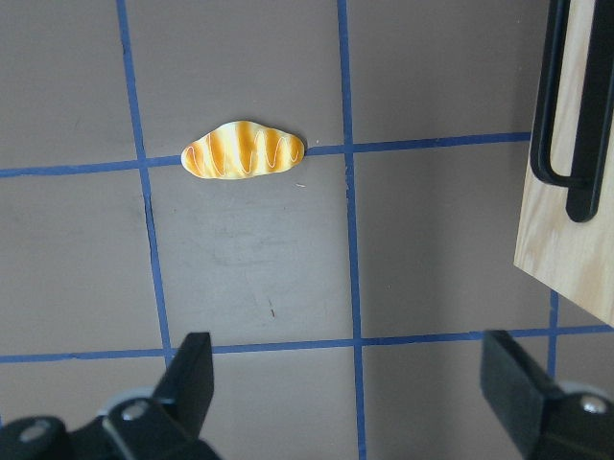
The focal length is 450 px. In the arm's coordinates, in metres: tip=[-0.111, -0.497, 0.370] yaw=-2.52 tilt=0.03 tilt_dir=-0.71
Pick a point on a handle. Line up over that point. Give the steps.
Handle: at (582, 184)
Where the gripper would land: (334, 205)
Gap right in the image ≈ 0.149 m
Gap up in the image ≈ 0.041 m
Image right, in the arm's axes = (cos(yaw), sin(yaw)) = (cos(-2.52), sin(-2.52)) = (-0.813, -0.582)
Image up, in the arm's axes = (-sin(yaw), cos(yaw)) = (0.582, -0.813)
Move = gap right · image right + gap up · image up = 0.149 · (-0.813, -0.582) + 0.041 · (0.582, -0.813) = (-0.097, -0.120) m
Goal = tip + move = (-0.111, -0.497) + (-0.097, -0.120) = (-0.208, -0.617) m
Distance to move = √((-0.097)² + (-0.120)²) = 0.154 m
Lined up already (within 0.02 m)? 0.154 ≥ 0.02, so no
